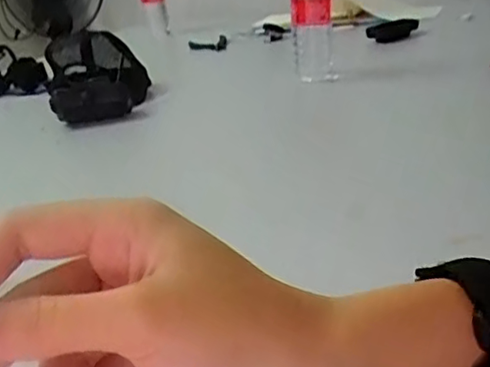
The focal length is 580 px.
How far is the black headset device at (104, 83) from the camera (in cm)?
90.8
